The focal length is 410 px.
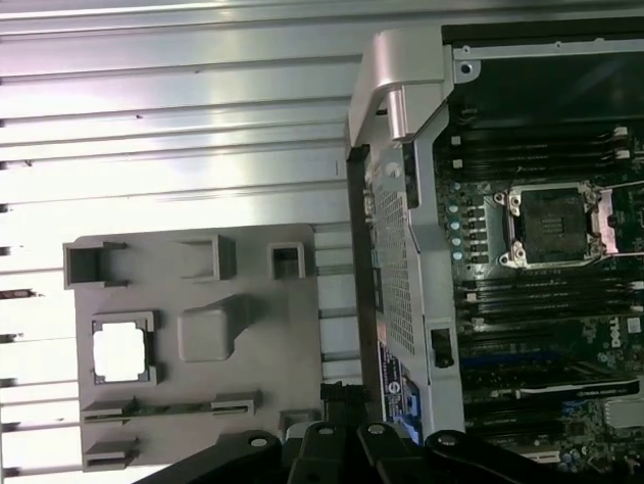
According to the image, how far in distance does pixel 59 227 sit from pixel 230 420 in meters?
0.236

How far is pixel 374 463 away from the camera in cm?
9.9

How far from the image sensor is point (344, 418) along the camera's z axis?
0.134m

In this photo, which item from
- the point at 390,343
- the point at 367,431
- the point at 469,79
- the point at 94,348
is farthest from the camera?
the point at 94,348

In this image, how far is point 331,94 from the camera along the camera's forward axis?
1.254 feet

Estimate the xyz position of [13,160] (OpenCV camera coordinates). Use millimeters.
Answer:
(-288, -76, 372)

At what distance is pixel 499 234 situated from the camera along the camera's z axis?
0.363 metres

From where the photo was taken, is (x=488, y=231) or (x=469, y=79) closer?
(x=469, y=79)

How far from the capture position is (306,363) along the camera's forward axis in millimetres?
364

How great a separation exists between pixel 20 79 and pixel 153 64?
0.124 meters

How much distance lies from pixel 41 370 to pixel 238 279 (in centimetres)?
19.9

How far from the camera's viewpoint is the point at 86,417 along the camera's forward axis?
13.09 inches

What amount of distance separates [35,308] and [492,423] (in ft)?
1.395

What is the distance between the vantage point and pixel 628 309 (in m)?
0.357

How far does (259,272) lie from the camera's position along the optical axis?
36.7 cm

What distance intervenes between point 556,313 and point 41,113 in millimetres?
508

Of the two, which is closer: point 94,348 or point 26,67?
point 94,348

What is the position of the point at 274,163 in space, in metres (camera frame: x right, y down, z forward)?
(-0.045, -0.073, 0.378)

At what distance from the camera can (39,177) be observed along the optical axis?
1.214 ft

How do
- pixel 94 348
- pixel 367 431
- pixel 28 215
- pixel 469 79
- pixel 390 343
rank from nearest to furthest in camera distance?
pixel 367 431
pixel 469 79
pixel 390 343
pixel 94 348
pixel 28 215

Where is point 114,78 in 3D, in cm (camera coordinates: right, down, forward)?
(-19.5, -15.4, 37.7)

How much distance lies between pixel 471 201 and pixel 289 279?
6.97 inches

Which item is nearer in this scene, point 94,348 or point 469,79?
point 469,79
